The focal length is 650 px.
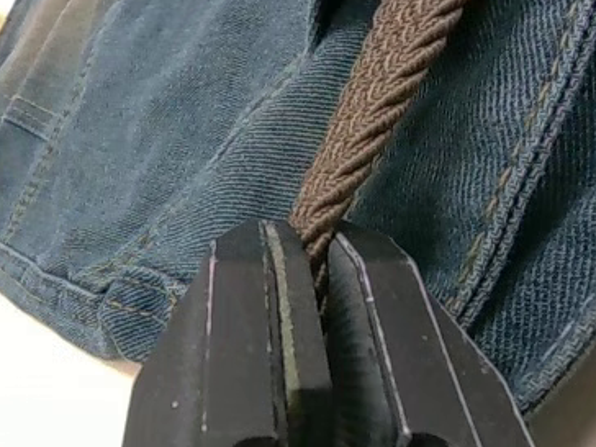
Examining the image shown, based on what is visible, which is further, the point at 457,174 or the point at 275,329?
the point at 457,174

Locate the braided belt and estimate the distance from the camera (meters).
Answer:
(393, 53), 0.093 meters

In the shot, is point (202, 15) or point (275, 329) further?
point (202, 15)

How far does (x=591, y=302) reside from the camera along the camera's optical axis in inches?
3.38

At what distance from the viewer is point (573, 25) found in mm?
92

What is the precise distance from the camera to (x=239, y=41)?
175mm

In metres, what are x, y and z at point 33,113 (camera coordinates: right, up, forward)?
(-0.125, 0.052, 0.299)

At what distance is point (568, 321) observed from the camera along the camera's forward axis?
0.282 ft

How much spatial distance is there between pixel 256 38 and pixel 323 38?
0.045 meters

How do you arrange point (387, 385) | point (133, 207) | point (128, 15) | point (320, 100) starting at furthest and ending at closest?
point (128, 15) → point (133, 207) → point (320, 100) → point (387, 385)

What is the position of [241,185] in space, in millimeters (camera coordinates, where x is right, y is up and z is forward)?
(-11, 7, 125)

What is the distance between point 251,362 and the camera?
6.2 centimetres

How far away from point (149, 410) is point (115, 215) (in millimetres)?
136

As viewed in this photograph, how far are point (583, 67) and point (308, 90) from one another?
0.165 feet

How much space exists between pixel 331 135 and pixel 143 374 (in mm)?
44

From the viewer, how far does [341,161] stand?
8.8 cm

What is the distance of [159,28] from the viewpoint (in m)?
0.221

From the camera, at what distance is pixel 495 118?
3.80 inches
